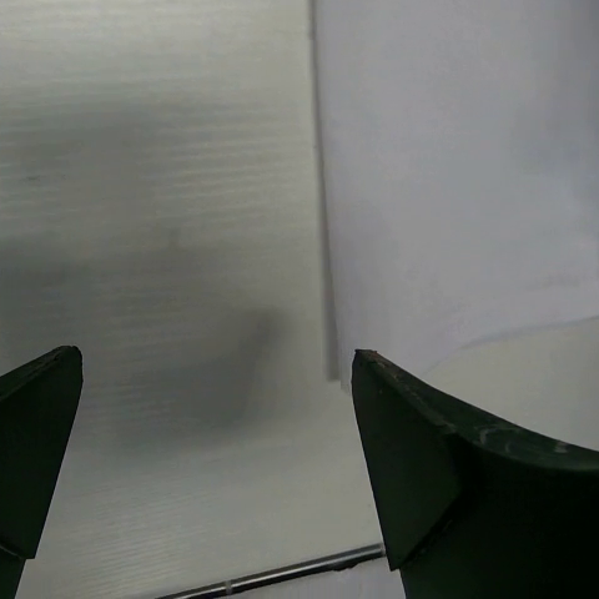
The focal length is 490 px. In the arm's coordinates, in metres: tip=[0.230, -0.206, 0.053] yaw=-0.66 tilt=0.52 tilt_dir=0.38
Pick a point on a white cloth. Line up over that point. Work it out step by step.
White cloth: pixel (481, 124)
Going straight down, the gripper lands at: (188, 304)
Error right in the picture ≈ 0.110 m
Error up in the picture ≈ 0.062 m
Picture right, in the arm's axes = (cos(yaw), sin(yaw)) = (cos(-0.66), sin(-0.66)) = (0.790, -0.613)
Picture up, in the arm's axes = (-sin(yaw), cos(yaw)) = (0.613, 0.790)
Move = error right × picture right + error up × picture up = 0.110 × (0.790, -0.613) + 0.062 × (0.613, 0.790) = (0.125, -0.018) m
Goal = tip + move = (0.230, -0.206) + (0.125, -0.018) = (0.355, -0.224) m
Length of the move = √(0.125² + (-0.018)²) = 0.126 m
Lined up before moving (within 0.02 m)? 0.126 ≥ 0.02, so no
